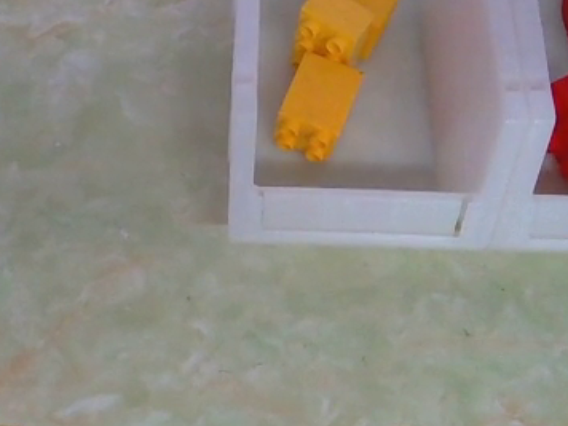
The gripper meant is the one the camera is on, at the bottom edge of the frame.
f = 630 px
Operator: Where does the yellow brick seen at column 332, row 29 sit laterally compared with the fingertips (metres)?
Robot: I'd say 0.062 m right.
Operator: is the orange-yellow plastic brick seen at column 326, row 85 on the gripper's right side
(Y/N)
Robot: Y
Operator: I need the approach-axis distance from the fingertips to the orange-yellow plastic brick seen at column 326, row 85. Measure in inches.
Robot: Roughly 9.4 in.
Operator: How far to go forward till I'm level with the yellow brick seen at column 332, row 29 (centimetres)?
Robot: Looks like 24.4 cm.
